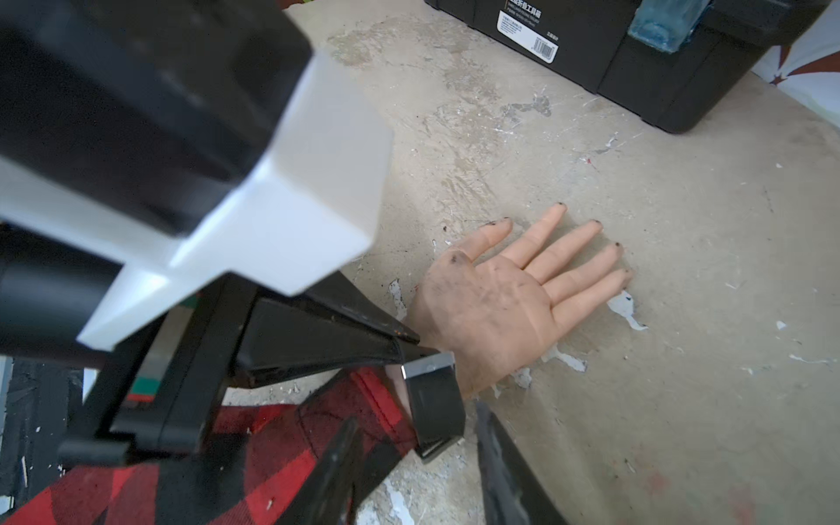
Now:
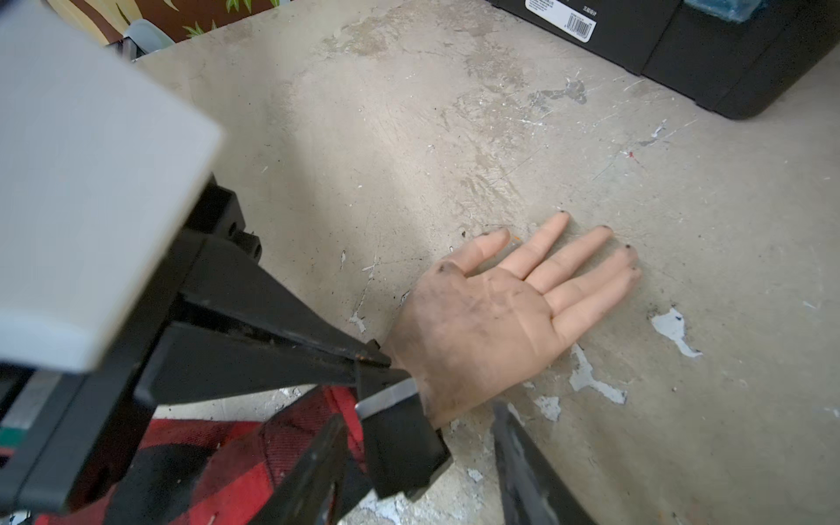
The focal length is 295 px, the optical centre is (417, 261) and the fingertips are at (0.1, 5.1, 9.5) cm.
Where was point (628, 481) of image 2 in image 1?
[588, 435]
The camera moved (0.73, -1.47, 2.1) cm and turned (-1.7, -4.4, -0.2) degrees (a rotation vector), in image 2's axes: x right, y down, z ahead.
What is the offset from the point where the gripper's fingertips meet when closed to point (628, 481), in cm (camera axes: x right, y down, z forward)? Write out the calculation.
Match in image 1: (588, 435)
Lens distortion: small
Without the rotation = (588, 435) rotated by (1.7, 4.4, 0.2) degrees = (616, 432)
Shift in y = 432 - 481 = -49 px
Pixels from centre = 432 - 261 = 171 px
Depth = (focal length * move down - pixels from centre * move ahead) / shift = (295 * (-1.47) - 171 * 2.1) / (-49) = (-433.65 - 359.1) / (-49) = -792.75 / (-49) = 16.2 cm
Right of the camera ~ 11.6 cm
Down from the camera ~ 11.3 cm
From the fingertips = (right, down, depth) - fingertips = (11.6, 11.3, 16.2) - (0.1, 5.1, 9.5) = (11.5, 6.2, 6.7) cm
Between the fingers? no
